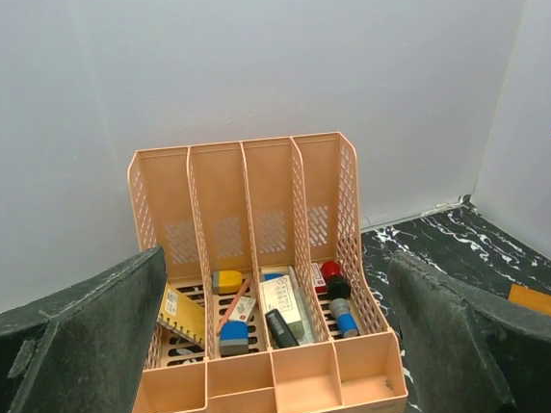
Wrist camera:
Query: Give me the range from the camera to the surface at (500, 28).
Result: 75.5 cm
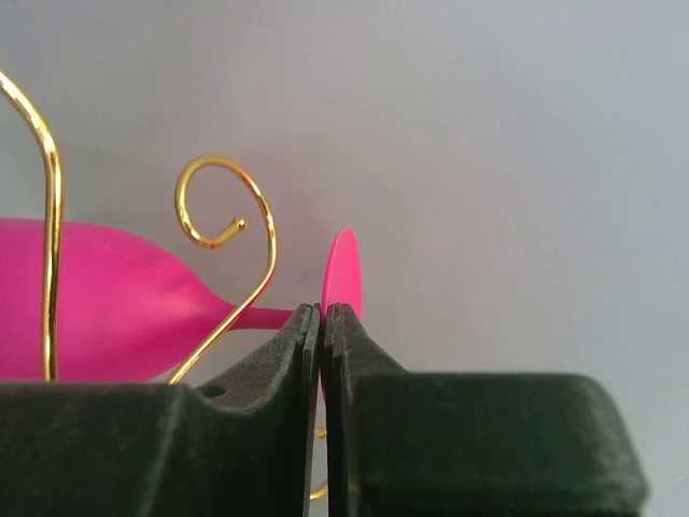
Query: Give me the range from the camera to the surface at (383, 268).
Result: 24.3 cm
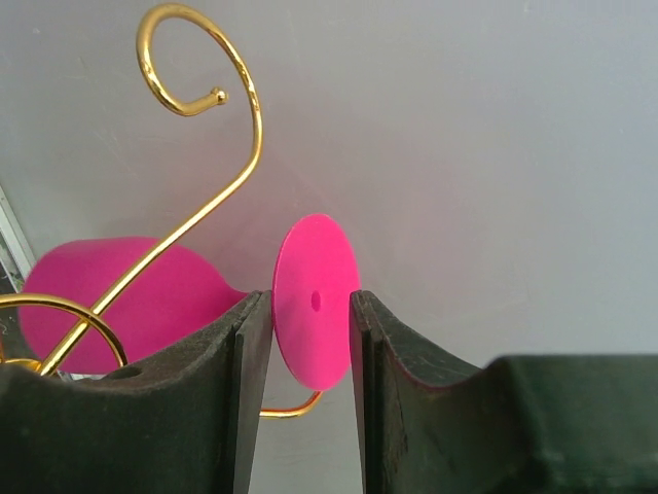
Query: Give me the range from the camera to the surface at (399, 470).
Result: 7.0 cm
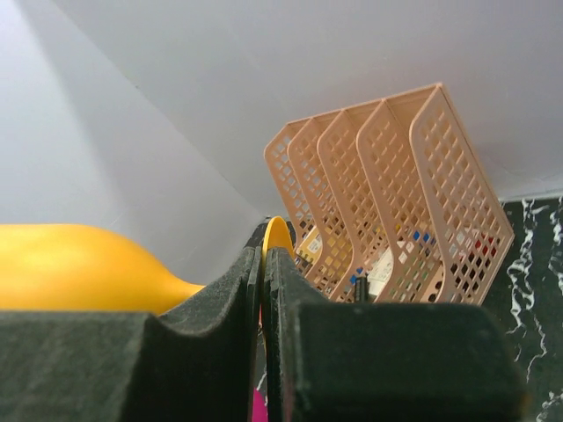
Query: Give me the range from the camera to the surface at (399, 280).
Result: 50.3 cm
